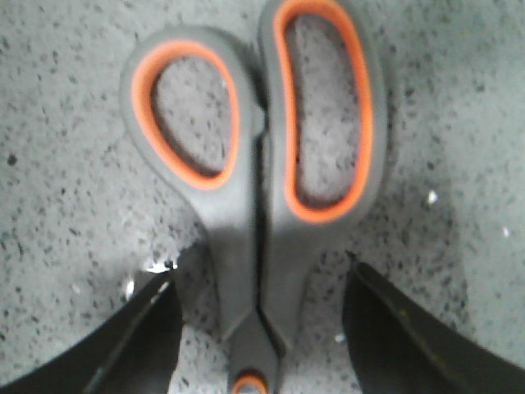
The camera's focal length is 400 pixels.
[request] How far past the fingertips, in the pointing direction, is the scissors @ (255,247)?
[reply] 0.005 meters
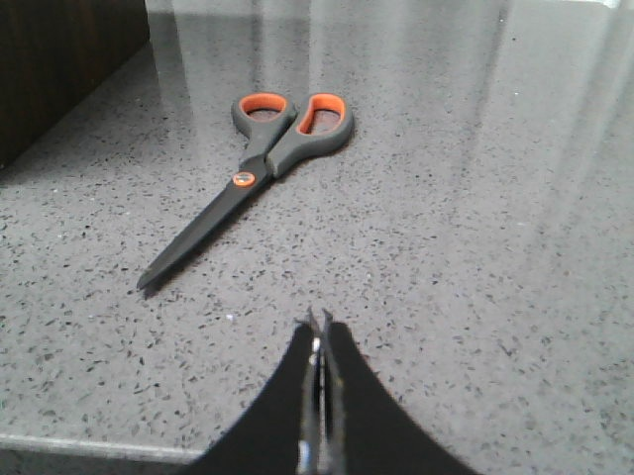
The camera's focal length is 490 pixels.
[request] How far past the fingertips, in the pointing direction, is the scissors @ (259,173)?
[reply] 0.143 meters
